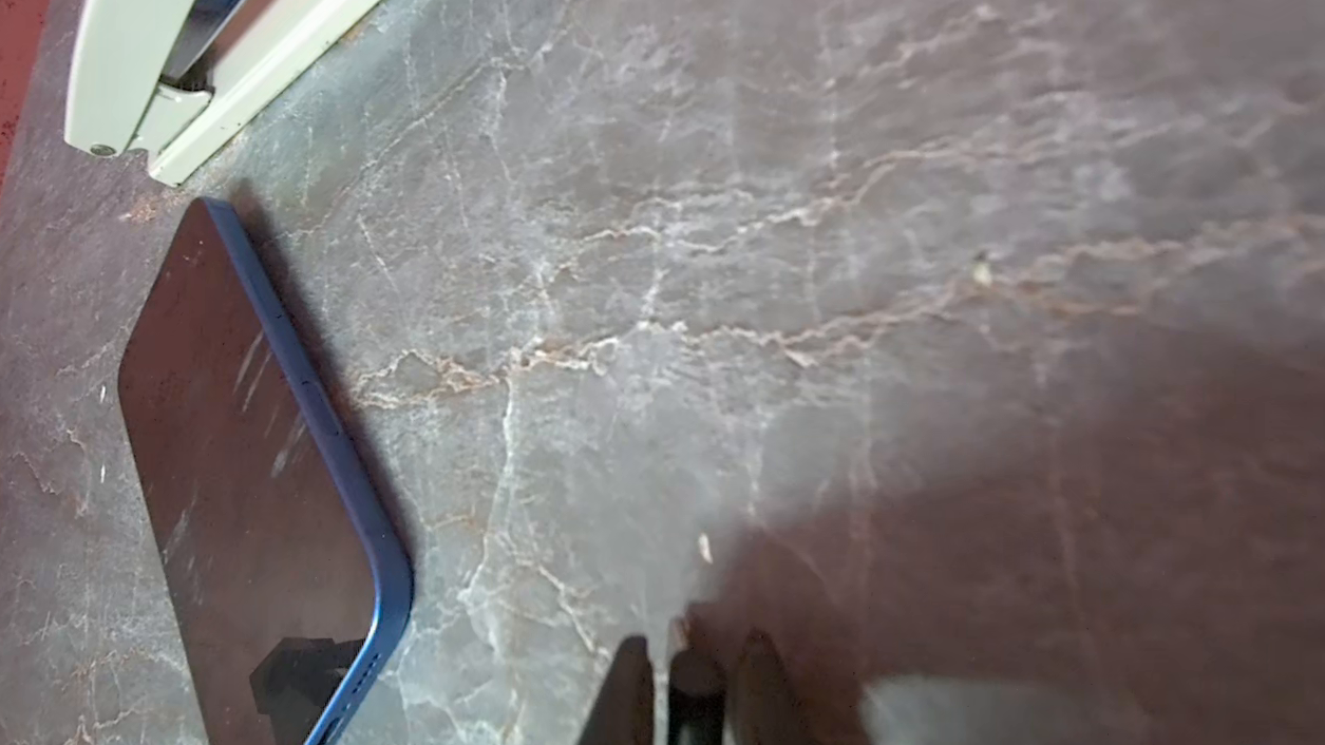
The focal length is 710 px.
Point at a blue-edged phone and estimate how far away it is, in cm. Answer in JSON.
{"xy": [284, 558], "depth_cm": 15.7}
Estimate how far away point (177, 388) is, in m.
0.20
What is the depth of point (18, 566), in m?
0.28
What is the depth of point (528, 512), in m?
0.13
